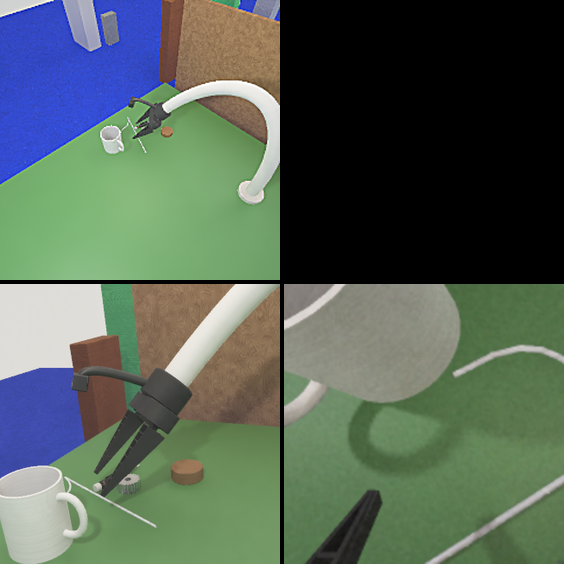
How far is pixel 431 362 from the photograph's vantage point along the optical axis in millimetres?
178

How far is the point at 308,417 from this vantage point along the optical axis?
0.733ft

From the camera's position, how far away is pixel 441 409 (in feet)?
0.63

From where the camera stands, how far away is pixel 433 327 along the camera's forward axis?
16.0 cm

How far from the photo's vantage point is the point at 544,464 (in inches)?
6.51
